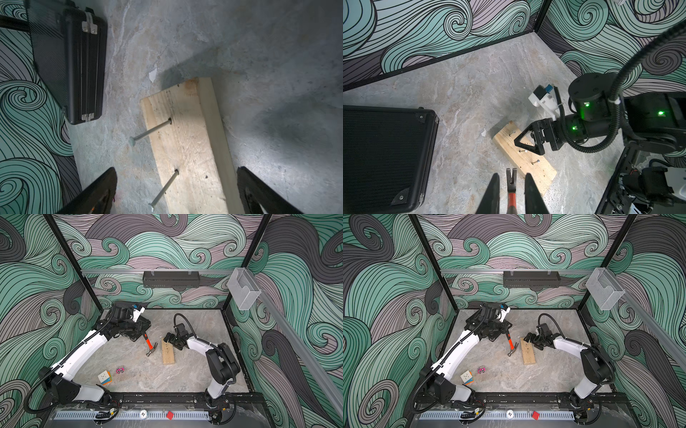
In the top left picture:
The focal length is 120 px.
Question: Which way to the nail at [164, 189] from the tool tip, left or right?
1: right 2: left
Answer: 2

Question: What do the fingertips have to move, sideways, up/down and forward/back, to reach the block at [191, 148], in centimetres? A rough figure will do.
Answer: right 2 cm; up 0 cm; forward 2 cm

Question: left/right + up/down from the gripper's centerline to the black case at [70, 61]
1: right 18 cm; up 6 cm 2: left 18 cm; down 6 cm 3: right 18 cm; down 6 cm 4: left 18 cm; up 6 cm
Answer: 4

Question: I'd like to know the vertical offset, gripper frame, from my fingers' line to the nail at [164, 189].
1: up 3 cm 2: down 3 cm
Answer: 2

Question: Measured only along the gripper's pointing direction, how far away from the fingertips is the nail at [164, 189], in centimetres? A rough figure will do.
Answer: 1 cm

